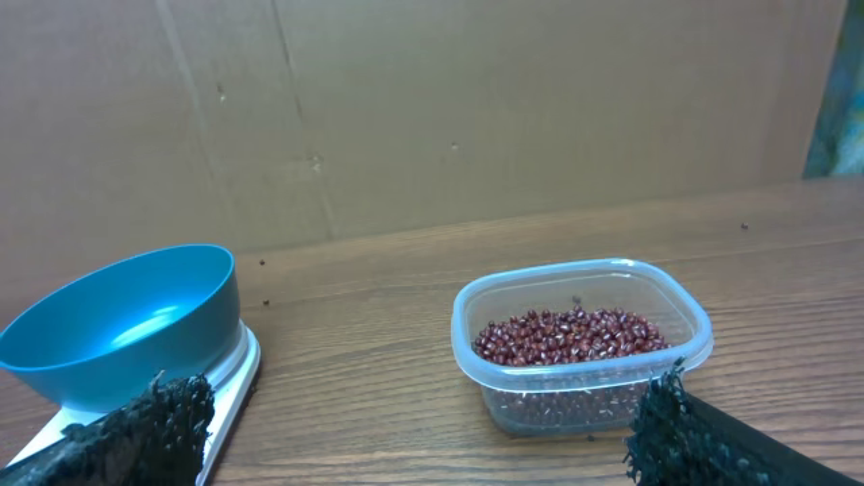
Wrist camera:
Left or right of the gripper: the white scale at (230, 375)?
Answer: left
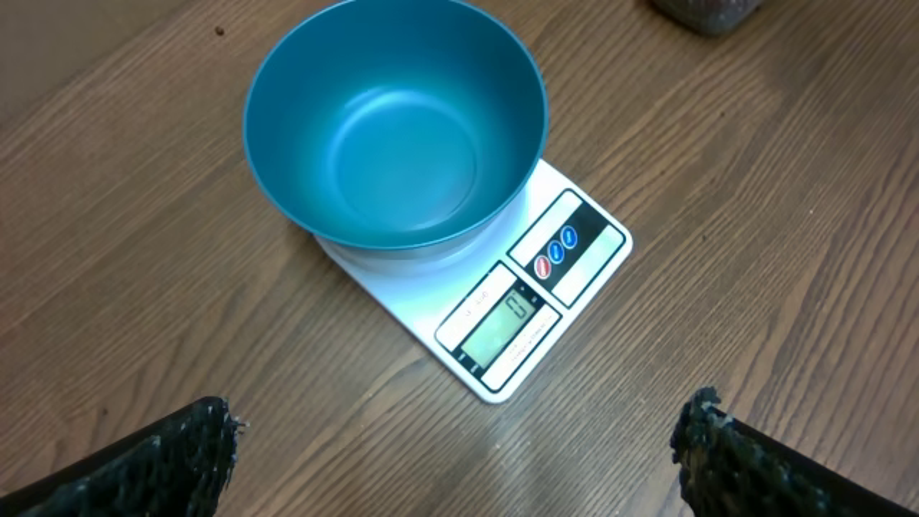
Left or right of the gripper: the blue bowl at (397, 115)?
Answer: left
